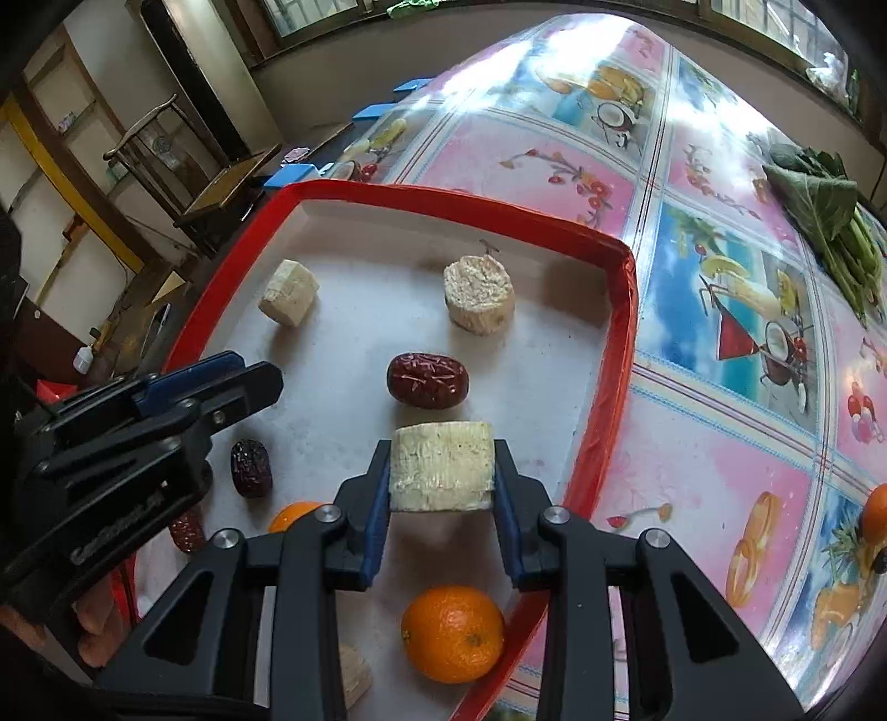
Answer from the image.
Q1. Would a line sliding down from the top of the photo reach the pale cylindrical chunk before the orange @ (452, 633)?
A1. yes

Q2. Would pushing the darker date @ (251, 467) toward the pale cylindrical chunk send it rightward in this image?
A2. yes

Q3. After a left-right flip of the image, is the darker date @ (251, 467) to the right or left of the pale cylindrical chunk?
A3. right

